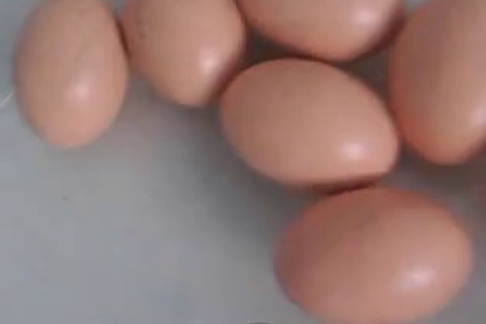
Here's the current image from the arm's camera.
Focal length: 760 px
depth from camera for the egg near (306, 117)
23.4 centimeters

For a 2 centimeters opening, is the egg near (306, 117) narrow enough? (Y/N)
N

